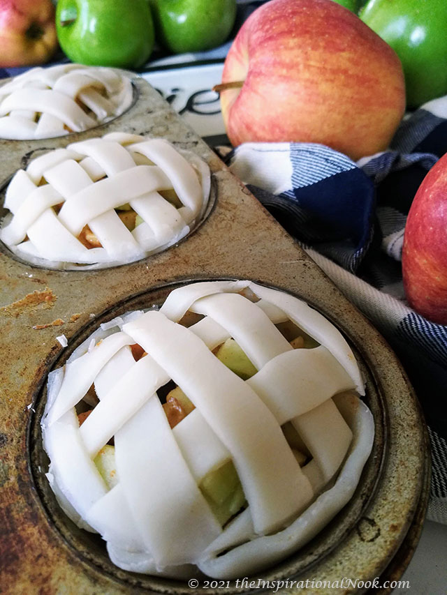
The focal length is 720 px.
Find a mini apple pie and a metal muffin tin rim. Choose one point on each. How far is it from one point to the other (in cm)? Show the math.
Mini apple pie: pixel (207, 432), depth ≈ 14.4 cm
Metal muffin tin rim: pixel (272, 570), depth ≈ 14.3 cm
Difference across the image ≈ 3.0 cm
Depth difference = 14.4 − 14.3 = 0.1 cm
Distance = √(difference across the image² + depth difference²) = √(3.0² + 0.1²) = 3.0 cm
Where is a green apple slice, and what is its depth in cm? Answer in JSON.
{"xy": [223, 492], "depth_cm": 14.5}
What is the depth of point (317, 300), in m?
0.19
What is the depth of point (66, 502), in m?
0.15
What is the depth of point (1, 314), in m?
0.19
